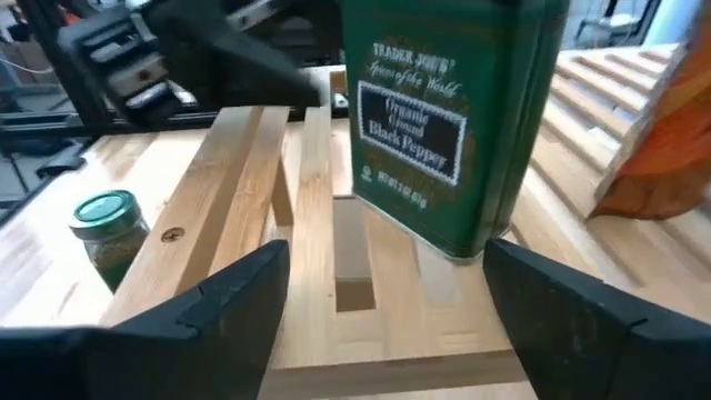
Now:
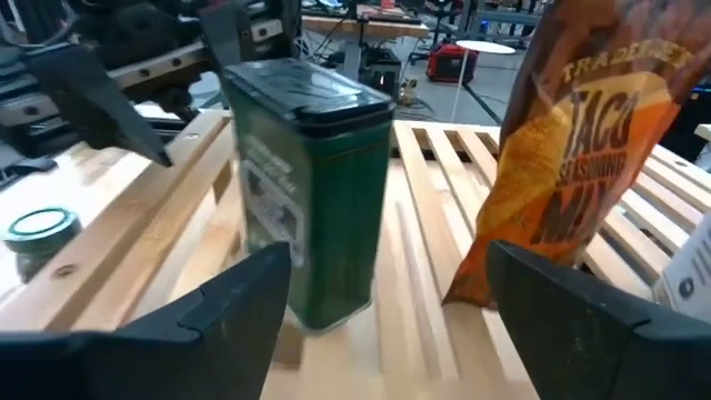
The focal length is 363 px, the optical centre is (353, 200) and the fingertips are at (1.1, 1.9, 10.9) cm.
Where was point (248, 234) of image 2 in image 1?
[356, 174]
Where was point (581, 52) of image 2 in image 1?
out of view
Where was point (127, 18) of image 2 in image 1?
out of view
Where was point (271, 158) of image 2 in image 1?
[414, 62]
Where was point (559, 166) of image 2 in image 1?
out of view
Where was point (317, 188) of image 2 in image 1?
[503, 72]
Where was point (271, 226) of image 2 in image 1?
[399, 152]
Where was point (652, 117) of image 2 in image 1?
out of view
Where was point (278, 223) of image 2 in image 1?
[412, 146]
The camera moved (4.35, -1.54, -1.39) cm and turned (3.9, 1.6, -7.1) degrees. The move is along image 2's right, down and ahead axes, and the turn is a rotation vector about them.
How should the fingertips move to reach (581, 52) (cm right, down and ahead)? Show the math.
In image 1: out of view, so can't triangulate
Estimated depth: about 9.4 cm
Right of the camera = (x - centre x) * depth / focal length = (581 - 353) * 9.4 / 363 = 5.9 cm
Down from the camera = (y - centre y) * depth / focal length = (52 - 200) * 9.4 / 363 = -3.8 cm
Offset = (right, down, depth) - fingertips = (5.9, -3.8, 9.4) - (1.1, 1.9, 10.9) = (4.8, -5.7, -1.5) cm
Between the fingers? no
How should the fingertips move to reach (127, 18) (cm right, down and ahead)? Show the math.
In image 1: out of view, so can't triangulate
Estimated depth: about 19.6 cm
Right of the camera: about -12.4 cm
Down from the camera: about -10.0 cm
Offset = (right, down, depth) - fingertips = (-12.4, -10.0, 19.6) - (1.1, 1.9, 10.9) = (-13.5, -11.9, 8.7) cm
Between the fingers? no
